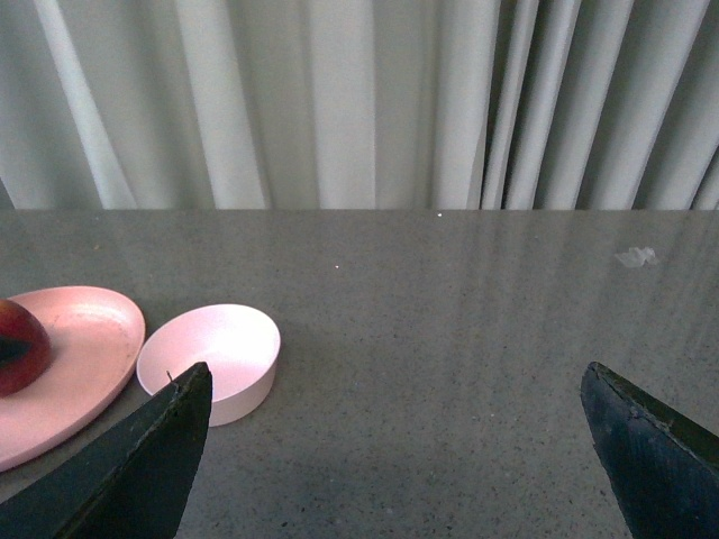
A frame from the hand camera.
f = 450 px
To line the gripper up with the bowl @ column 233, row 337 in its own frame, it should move 13 cm to the left and 21 cm down.
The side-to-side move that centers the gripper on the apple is 31 cm to the left.
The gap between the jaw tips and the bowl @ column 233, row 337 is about 37 cm.
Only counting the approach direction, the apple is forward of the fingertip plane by 23 cm.
